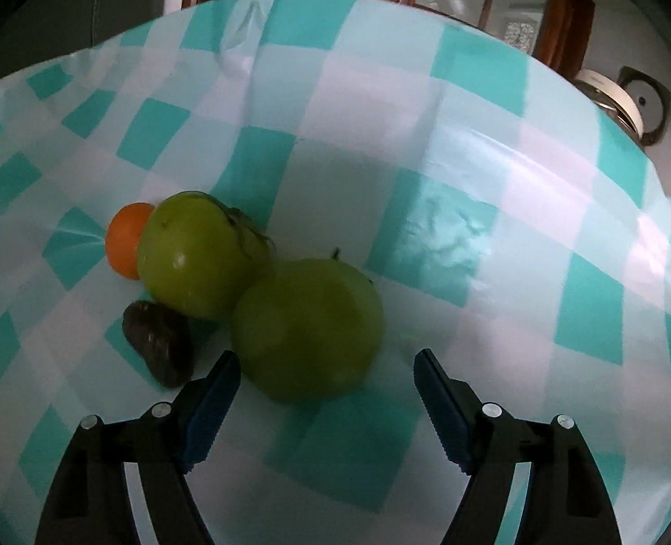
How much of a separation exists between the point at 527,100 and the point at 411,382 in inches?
6.49

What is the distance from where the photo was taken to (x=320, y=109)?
0.425ft

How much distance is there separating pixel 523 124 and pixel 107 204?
0.28 metres

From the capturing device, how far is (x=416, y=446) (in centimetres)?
10.1

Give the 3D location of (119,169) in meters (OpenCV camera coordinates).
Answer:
(-0.169, -0.084, 0.158)

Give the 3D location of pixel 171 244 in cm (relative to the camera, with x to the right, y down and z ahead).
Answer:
(-6.6, -1.2, 9.8)

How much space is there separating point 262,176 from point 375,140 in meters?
0.06

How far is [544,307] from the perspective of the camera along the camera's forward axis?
11.7 centimetres

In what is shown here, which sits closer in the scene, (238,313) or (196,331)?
(238,313)

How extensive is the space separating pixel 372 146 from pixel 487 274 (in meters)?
0.09

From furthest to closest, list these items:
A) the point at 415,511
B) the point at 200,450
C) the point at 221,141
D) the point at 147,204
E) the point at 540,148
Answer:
the point at 221,141
the point at 147,204
the point at 540,148
the point at 415,511
the point at 200,450

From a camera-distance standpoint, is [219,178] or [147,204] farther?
[219,178]

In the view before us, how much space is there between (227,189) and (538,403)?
0.21 m

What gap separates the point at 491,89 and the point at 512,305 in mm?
117

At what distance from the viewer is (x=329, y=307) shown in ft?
0.30

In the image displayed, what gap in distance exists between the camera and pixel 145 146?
159mm

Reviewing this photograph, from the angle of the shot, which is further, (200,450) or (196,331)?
(196,331)

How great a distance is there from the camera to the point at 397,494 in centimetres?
8.9

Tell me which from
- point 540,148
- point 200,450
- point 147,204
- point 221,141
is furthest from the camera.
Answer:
point 221,141

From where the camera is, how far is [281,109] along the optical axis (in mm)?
134

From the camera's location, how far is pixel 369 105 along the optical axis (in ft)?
0.41

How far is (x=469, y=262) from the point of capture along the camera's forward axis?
129 millimetres

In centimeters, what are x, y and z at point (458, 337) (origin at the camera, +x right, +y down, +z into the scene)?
(6.1, 3.2, 12.5)
